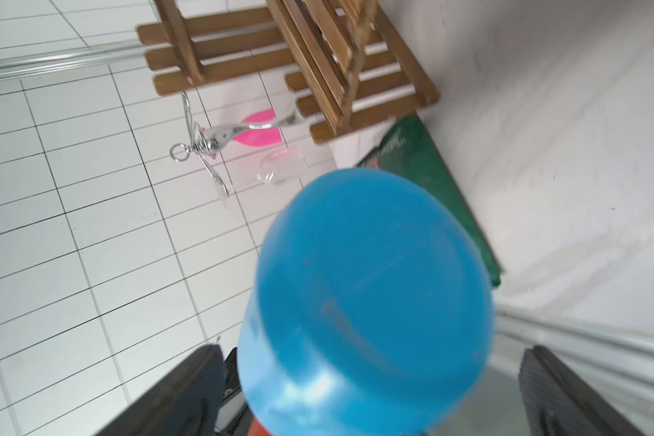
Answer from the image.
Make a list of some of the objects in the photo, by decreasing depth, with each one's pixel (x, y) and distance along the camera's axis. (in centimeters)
metal corkscrew: [210, 142], 63.5 cm
green bag: [407, 151], 42.4 cm

